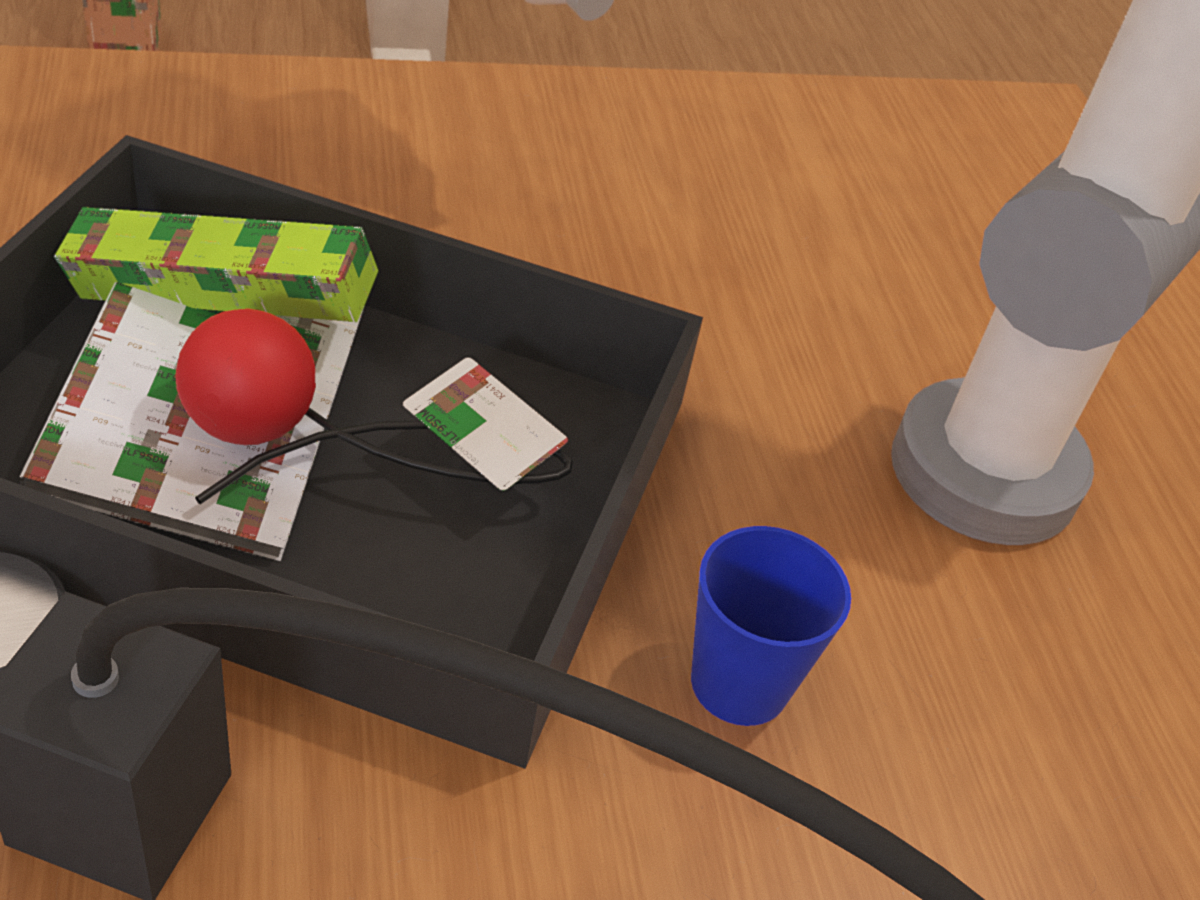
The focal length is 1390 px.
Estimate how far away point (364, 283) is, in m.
0.824
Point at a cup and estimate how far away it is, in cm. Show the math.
Position in the image: (768, 604)
Edges: (697, 698), (808, 539)
Size in the image = √((808 − 697)² + (698 − 539)²) = 194 px
Actual size ≈ 10.5 cm
Depth = focal length × actual size / size in the image = 1390 × 10.5 / 194 = 75.2 cm
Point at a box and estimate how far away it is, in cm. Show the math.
Position in the image: (222, 262)
Edges: (58, 249), (375, 276)
Size in the image = √((375 − 58)² + (276 − 249)²) = 318 px
Actual size ≈ 19.1 cm
Depth = focal length × actual size / size in the image = 1390 × 19.1 / 318 = 83.5 cm
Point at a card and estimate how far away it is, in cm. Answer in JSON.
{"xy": [485, 423], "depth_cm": 81.4}
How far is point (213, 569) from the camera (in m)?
0.682
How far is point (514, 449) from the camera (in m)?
0.805
